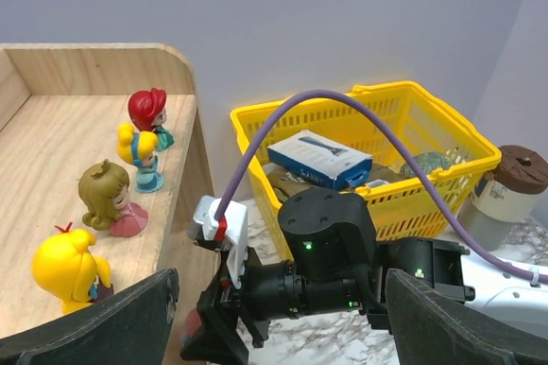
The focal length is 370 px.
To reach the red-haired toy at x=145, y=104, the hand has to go left.
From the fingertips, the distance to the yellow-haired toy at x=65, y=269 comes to 13.2 centimeters.
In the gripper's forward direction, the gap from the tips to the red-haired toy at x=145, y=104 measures 21.3 centimeters.
